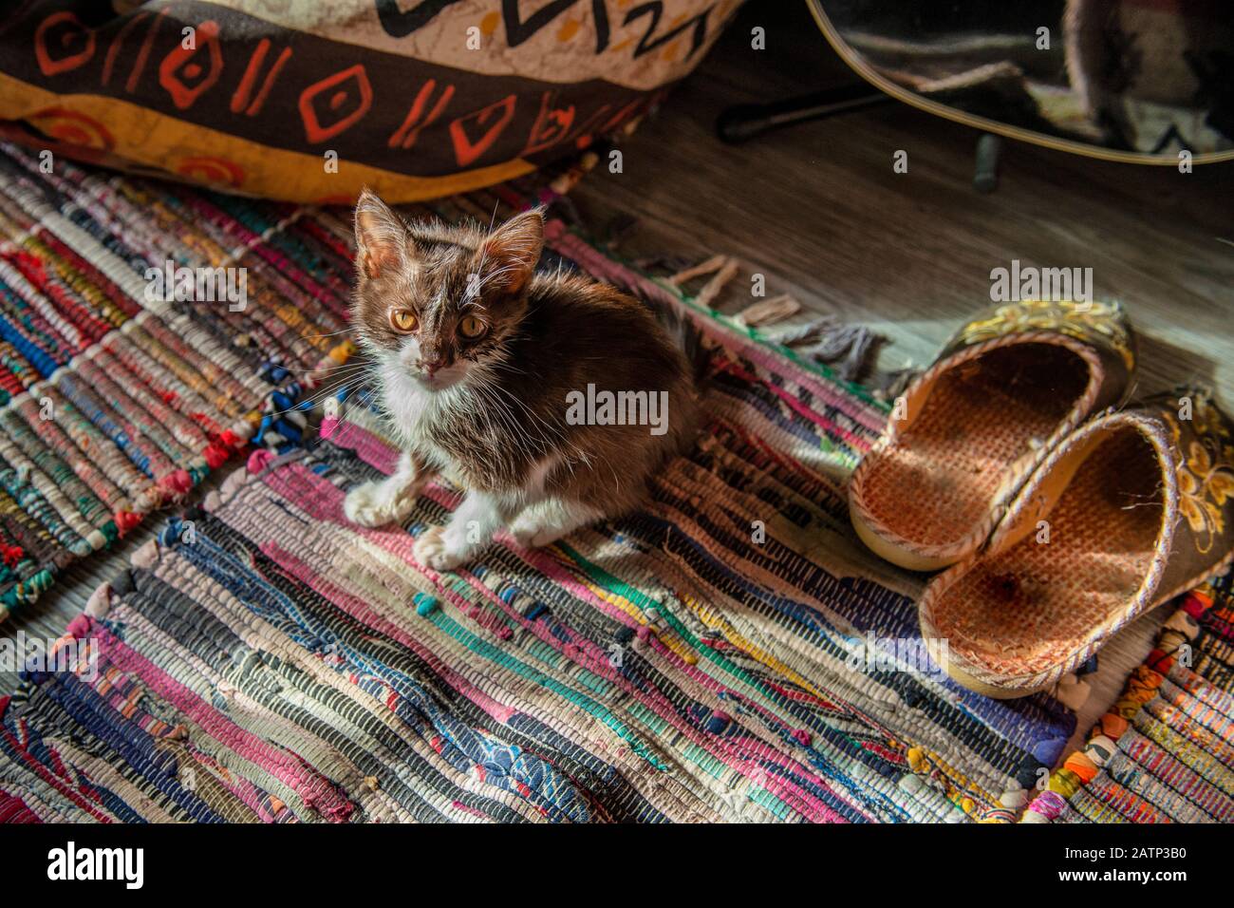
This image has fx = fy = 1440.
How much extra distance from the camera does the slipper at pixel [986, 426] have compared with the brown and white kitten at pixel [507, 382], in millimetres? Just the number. 122
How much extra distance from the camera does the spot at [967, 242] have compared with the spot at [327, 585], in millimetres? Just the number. 143
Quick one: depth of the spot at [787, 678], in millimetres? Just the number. 731
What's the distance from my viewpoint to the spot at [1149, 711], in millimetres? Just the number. 722
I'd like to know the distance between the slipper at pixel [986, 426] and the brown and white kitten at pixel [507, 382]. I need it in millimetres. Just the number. 283
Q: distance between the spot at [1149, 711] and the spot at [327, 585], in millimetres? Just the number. 423
